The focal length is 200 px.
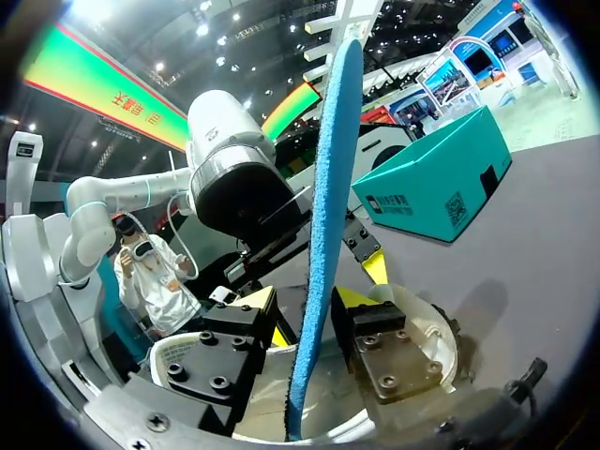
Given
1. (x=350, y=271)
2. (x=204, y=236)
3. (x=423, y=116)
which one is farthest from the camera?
(x=423, y=116)

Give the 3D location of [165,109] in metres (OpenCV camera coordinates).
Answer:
(-4.111, -3.161, 4.188)

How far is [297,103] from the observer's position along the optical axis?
6.484 metres

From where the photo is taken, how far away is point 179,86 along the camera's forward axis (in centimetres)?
412.9

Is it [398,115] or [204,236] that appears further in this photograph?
[398,115]

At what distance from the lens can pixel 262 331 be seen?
82 millimetres

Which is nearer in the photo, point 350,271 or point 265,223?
point 265,223

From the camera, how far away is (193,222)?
2.574m

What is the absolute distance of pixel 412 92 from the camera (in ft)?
19.020

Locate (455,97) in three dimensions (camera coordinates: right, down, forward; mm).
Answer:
(4819, -3773, 4122)

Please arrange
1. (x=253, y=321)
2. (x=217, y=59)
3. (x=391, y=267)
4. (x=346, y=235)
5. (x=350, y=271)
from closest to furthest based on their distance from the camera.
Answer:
(x=253, y=321) < (x=346, y=235) < (x=391, y=267) < (x=350, y=271) < (x=217, y=59)

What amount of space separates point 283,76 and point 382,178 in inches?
299.47

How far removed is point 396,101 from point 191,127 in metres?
8.212

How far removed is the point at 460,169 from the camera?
239 millimetres

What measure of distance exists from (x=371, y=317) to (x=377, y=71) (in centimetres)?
915.5

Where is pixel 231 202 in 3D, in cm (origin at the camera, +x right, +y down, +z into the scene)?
(-5.3, -0.9, 13.8)

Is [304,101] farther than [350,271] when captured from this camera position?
Yes

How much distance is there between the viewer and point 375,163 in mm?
2551

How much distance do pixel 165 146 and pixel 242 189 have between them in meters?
7.140

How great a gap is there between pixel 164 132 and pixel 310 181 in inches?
212.63

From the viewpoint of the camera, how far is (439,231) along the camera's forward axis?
267 mm

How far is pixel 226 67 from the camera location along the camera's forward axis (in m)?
4.521

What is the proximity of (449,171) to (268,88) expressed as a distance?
24.928ft
